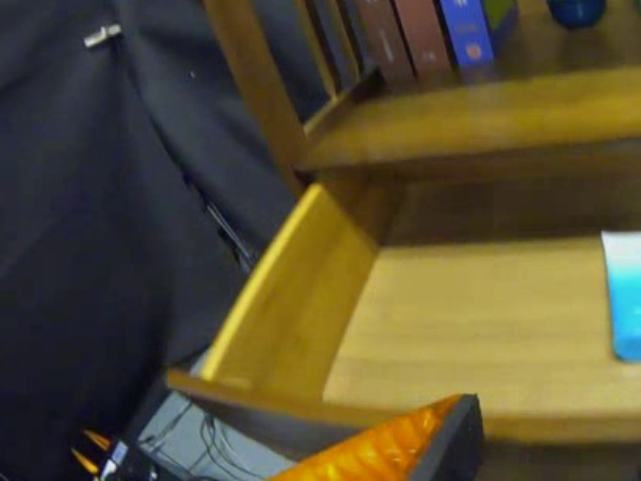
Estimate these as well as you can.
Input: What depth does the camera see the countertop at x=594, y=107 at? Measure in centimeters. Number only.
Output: 30.7
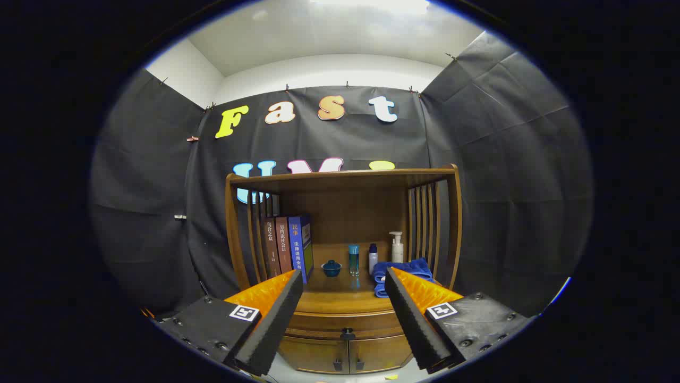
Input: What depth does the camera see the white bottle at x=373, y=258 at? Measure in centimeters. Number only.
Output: 58.6
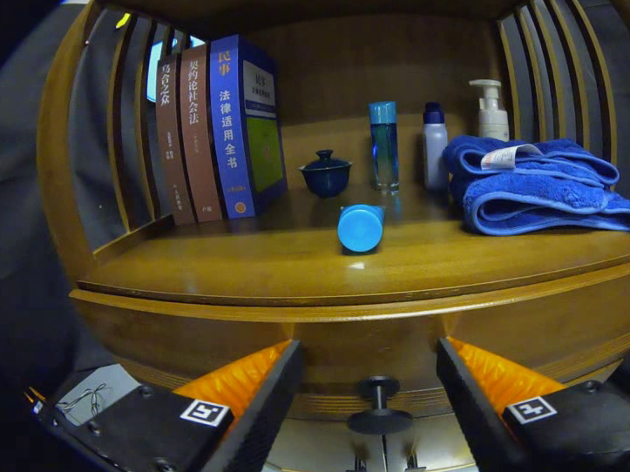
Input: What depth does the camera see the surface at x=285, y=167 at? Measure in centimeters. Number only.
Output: 48.1
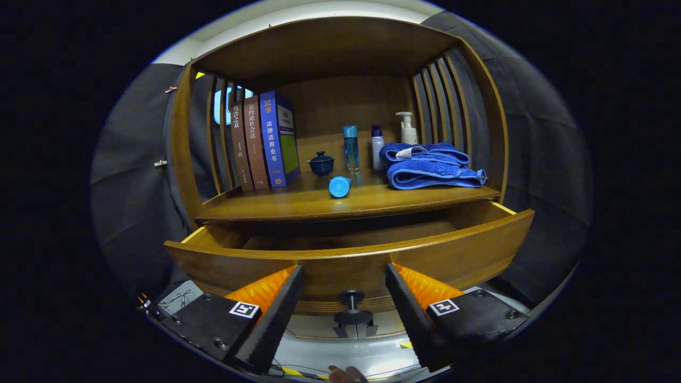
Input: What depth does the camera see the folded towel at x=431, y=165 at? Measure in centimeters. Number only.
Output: 25.1
